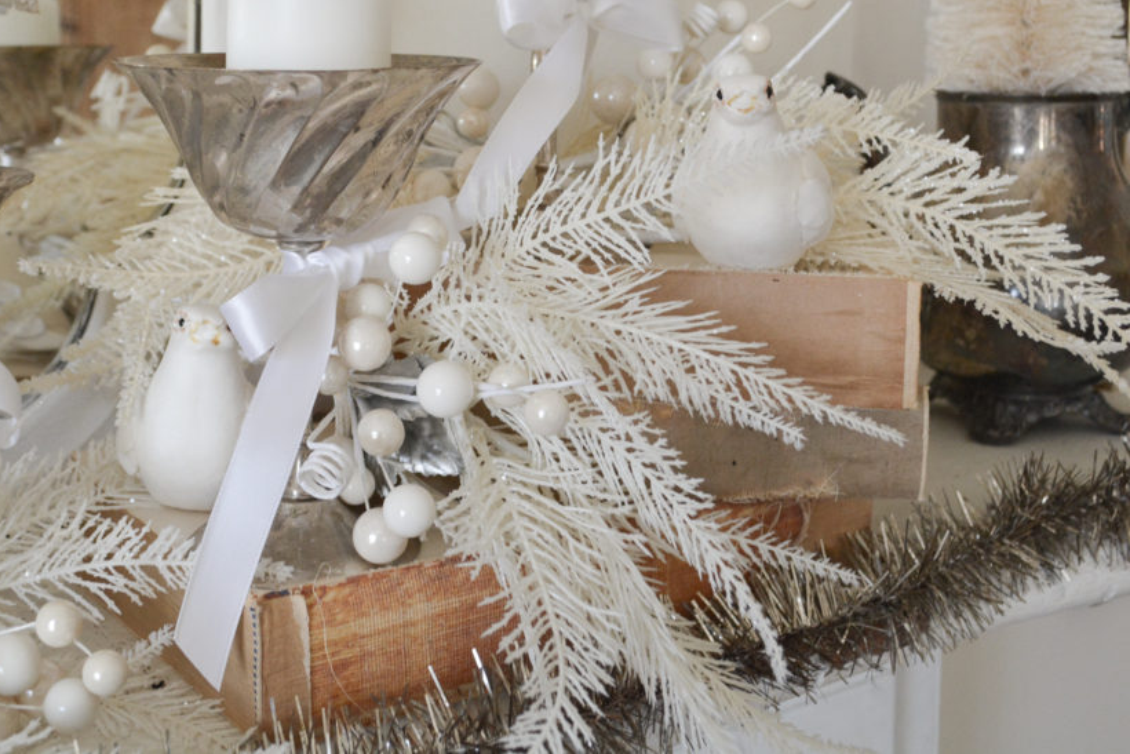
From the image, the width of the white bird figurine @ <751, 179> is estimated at 7.0 cm.
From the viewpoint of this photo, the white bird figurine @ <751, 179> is 88.3 cm away.
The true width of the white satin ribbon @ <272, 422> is 2.4 cm.
